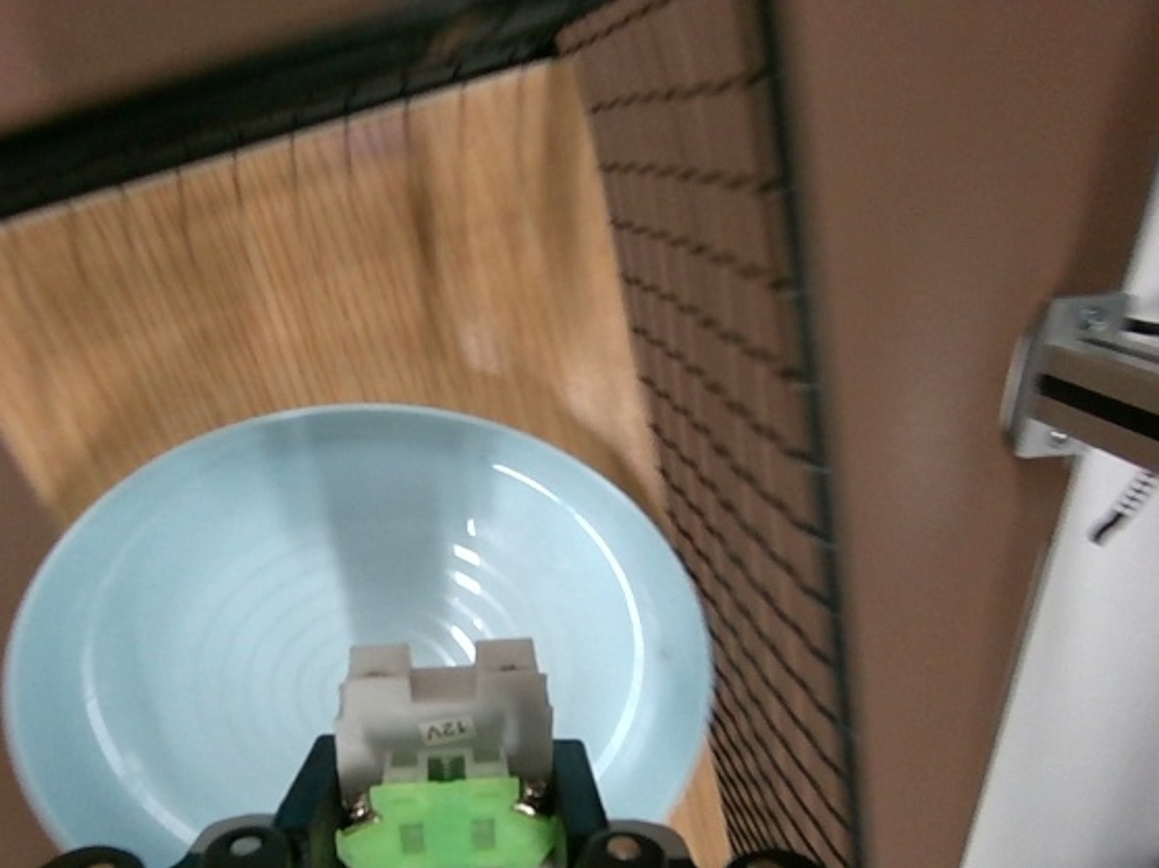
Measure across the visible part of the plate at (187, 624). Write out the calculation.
Real span ≈ 17.1 cm
Opposite edges: (7, 663), (695, 592)
Span in the image = √((695 - 7)² + (663 - 592)²) = 692 px
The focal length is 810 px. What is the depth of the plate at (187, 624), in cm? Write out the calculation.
Depth = focal length × real span / span in the image = 810 × 17.1 / 692 = 20.0 cm
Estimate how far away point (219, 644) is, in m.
0.220
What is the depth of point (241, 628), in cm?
21.8
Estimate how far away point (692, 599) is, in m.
0.209
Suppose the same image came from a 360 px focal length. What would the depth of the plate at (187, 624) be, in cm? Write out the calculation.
Depth = focal length × real span / span in the image = 360 × 17.1 / 692 = 8.9 cm
